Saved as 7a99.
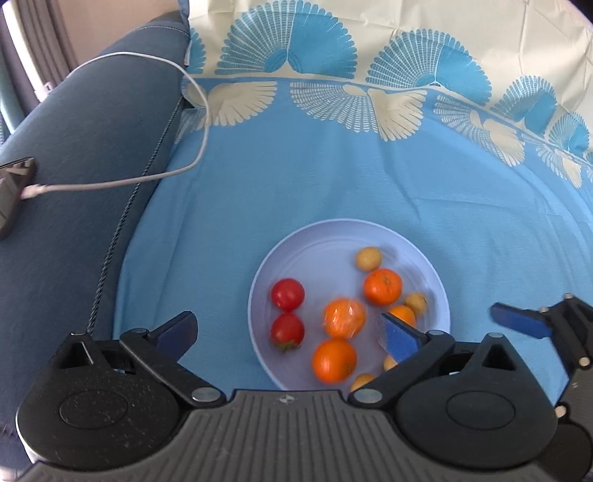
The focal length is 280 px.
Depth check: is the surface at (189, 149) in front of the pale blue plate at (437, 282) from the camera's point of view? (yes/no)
no
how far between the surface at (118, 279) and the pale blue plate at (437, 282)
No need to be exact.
335 mm
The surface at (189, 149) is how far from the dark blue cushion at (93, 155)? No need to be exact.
167 mm
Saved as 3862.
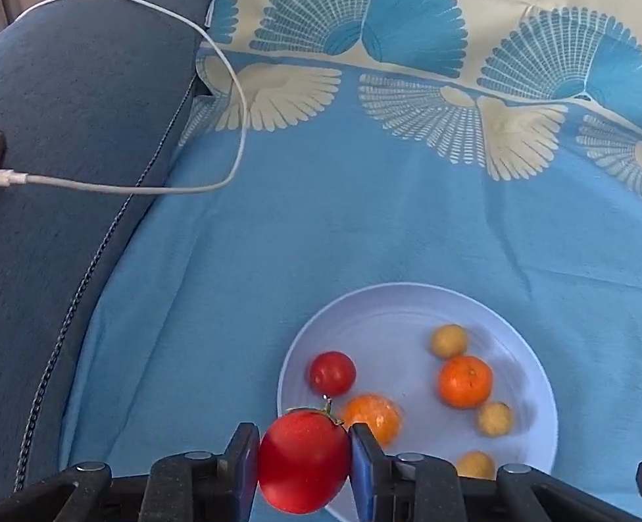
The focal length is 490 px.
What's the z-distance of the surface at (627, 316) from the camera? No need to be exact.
395 mm
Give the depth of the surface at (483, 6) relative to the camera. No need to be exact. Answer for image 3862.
518 mm
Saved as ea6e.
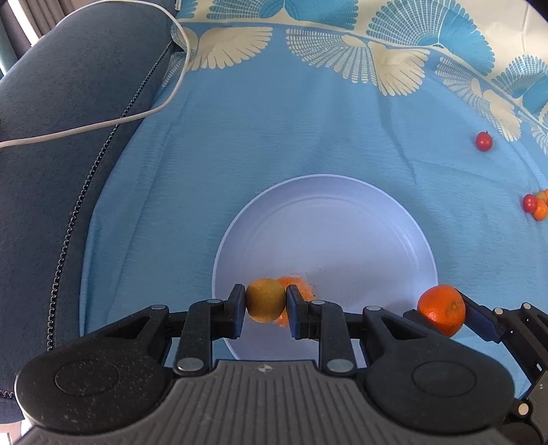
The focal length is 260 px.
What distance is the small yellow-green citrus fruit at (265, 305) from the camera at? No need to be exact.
131 mm
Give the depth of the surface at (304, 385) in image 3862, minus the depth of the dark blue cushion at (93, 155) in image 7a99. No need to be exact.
103 mm
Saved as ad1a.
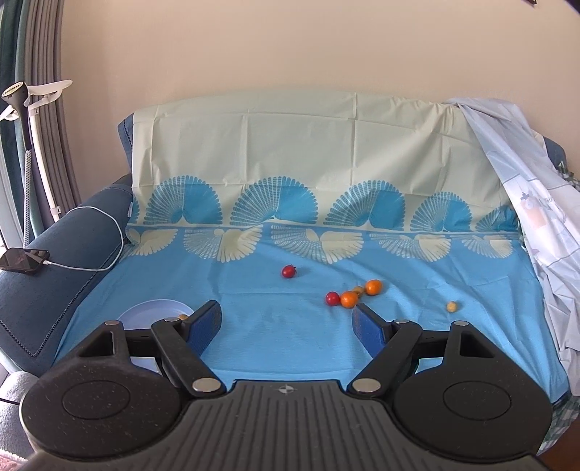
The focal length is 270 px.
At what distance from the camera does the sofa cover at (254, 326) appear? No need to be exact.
511 mm
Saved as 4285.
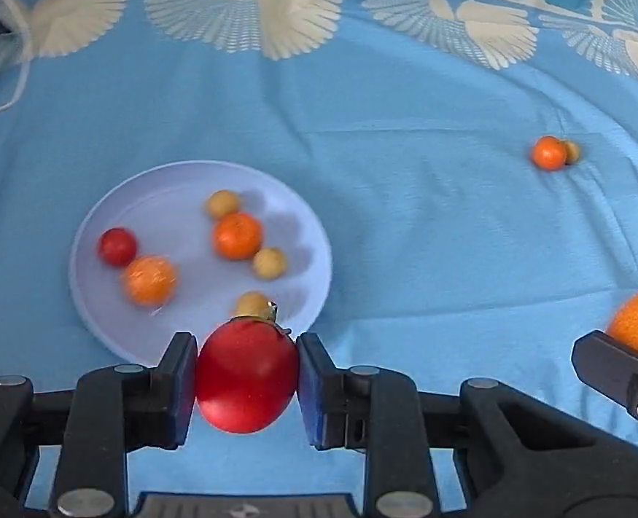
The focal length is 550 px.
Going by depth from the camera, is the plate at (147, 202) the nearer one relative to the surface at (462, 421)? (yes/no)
no
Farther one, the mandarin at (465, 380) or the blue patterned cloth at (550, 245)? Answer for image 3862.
the blue patterned cloth
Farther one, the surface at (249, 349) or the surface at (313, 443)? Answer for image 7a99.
the surface at (249, 349)
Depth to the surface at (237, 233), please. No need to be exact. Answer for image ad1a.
780 mm
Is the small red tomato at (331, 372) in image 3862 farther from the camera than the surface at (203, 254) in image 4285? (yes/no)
no
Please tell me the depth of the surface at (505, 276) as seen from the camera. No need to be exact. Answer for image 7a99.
280 mm
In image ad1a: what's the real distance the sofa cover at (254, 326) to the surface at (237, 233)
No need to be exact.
339 mm
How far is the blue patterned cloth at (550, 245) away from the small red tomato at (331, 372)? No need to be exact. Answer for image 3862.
271 mm
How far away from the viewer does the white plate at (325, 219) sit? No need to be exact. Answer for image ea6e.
227 mm
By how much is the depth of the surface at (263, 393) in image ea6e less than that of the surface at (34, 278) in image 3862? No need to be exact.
210 mm
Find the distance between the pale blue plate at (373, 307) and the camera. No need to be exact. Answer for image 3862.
356 mm
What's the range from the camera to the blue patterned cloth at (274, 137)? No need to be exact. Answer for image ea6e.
269 mm
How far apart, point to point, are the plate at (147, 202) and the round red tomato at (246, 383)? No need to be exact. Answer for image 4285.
334 mm
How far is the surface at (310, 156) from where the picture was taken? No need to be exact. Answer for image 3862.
486 mm
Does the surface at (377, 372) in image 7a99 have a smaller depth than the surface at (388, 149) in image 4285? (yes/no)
yes
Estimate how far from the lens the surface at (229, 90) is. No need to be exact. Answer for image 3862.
543 mm
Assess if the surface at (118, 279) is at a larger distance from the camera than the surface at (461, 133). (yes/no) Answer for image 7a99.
no
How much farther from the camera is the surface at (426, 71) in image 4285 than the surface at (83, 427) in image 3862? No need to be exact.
308 mm
